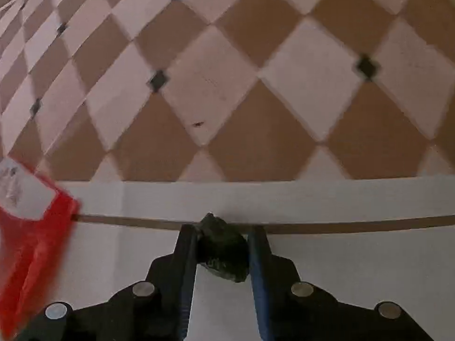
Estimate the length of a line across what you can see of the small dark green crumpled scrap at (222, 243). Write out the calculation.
Real span ≈ 2.5 cm
Opposite edges: (221, 219), (224, 278)
Apparent span = √((224 − 221)² + (278 − 219)²) = 59 px
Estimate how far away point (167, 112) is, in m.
0.147
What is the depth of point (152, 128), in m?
0.146
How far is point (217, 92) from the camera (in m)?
0.141
